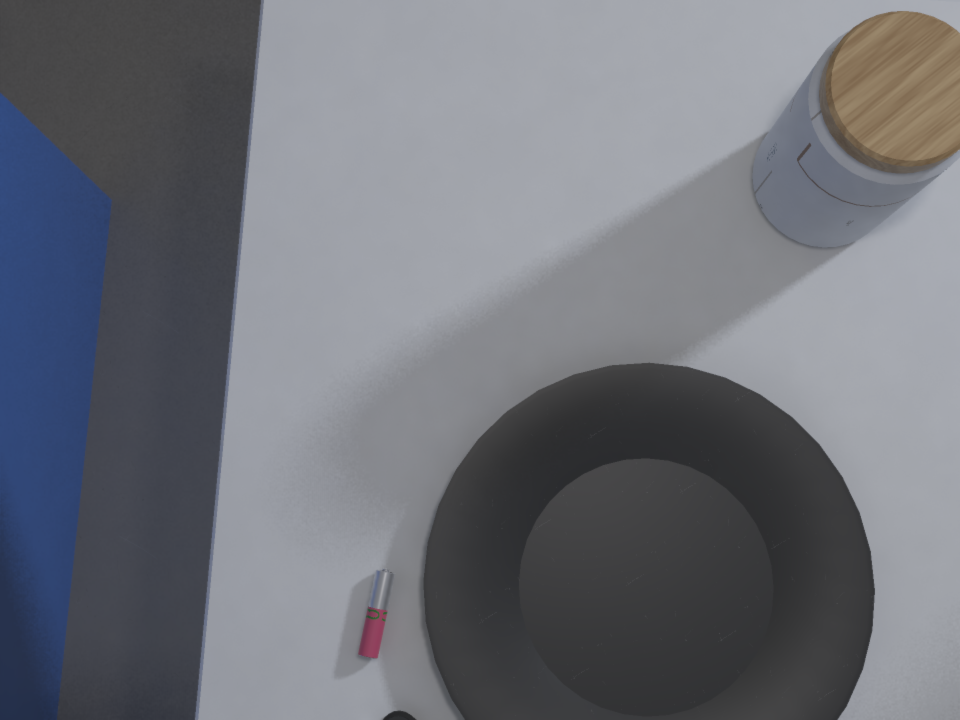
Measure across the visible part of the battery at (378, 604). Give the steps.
Real size ~ 4.5 cm
Edges: (367, 656), (386, 569)
Apparent size = sqrt((386 - 367)**2 + (656 - 569)**2) = 89 px
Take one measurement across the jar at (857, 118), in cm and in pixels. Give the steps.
Real size ~ 7.4 cm
Edges: (814, 66), (917, 192)
Apparent size = sqrt((917 - 814)**2 + (192 - 66)**2) = 163 px
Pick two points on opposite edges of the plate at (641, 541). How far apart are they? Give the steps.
Real size ~ 22.4 cm
Edges: (428, 541), (867, 541)
Apparent size = 867 - 428 = 439 px
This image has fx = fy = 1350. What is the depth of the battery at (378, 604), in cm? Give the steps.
Depth = focal length * real size / apparent size = 1350 * 4.5 / 89 = 68.3 cm
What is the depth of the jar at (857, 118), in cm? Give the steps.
Depth = focal length * real size / apparent size = 1350 * 7.4 / 163 = 61.3 cm
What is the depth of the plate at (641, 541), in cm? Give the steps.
Depth = focal length * real size / apparent size = 1350 * 22.4 / 439 = 68.9 cm
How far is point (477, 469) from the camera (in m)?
0.697
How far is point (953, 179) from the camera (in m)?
0.734
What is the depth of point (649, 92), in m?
0.741
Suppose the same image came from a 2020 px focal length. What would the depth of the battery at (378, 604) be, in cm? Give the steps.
Depth = focal length * real size / apparent size = 2020 * 4.5 / 89 = 102.1 cm
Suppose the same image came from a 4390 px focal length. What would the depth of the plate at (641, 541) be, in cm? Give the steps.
Depth = focal length * real size / apparent size = 4390 * 22.4 / 439 = 224.0 cm
